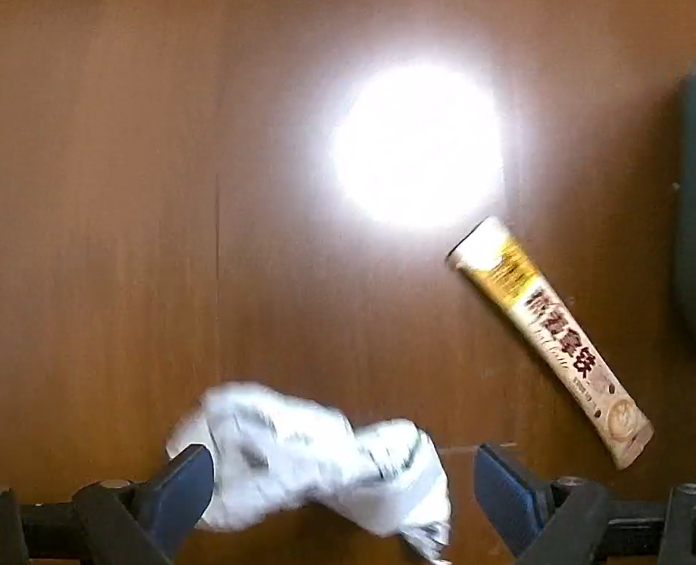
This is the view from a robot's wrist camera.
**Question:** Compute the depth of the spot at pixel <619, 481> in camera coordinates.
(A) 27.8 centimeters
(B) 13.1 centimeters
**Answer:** A

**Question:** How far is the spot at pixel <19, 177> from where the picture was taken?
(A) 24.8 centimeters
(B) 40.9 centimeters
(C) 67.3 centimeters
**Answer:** A

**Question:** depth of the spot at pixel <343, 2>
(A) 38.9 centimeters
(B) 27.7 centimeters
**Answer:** B

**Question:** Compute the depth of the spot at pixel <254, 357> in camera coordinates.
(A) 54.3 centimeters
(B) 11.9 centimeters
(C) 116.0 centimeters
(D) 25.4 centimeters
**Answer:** D

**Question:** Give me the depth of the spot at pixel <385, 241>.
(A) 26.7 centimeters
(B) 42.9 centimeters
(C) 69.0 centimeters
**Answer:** A

